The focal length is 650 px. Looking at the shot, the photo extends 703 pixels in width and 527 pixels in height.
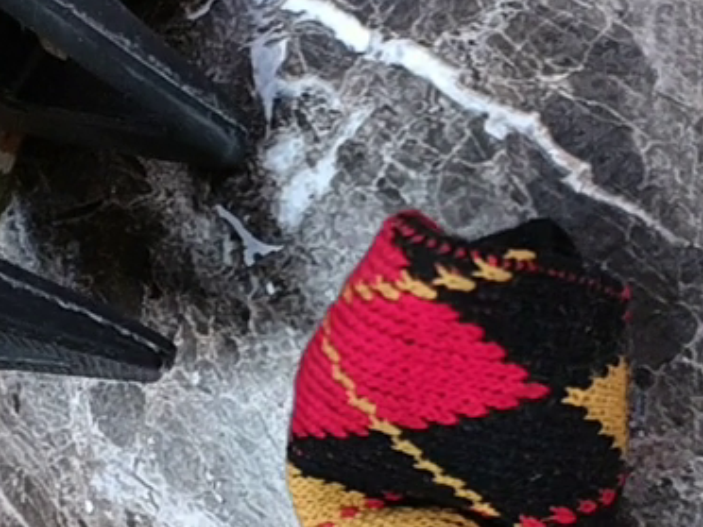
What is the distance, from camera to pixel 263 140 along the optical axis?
131mm

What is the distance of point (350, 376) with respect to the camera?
75 mm

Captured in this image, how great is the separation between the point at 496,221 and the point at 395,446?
5.1cm

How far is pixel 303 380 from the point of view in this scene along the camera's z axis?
0.082 m

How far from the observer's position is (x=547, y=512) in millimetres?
73

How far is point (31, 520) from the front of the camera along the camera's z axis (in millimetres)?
149

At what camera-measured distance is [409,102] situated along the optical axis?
0.120m

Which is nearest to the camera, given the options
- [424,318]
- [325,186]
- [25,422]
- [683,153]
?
[424,318]

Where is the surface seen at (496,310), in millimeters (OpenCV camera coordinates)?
(15, 5, 67)

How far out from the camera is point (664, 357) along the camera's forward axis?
98mm

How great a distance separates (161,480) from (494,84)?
0.351 feet

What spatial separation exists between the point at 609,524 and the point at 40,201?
149 mm

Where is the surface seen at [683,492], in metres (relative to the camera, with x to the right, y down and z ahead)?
(0.055, 0.038, 0.094)

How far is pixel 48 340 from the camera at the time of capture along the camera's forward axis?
0.297 feet

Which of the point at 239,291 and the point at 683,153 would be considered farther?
the point at 239,291

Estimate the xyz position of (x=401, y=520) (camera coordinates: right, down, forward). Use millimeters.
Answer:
(6, 32, 77)

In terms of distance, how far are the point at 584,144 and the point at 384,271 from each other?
5.6 cm

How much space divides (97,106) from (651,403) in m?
0.122

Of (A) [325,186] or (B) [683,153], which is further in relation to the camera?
(A) [325,186]

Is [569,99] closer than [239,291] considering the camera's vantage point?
Yes

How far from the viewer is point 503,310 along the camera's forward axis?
6.8cm

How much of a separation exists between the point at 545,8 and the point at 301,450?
0.089 meters

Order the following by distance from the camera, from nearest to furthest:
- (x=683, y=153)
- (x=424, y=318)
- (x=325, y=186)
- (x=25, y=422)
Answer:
(x=424, y=318), (x=683, y=153), (x=325, y=186), (x=25, y=422)
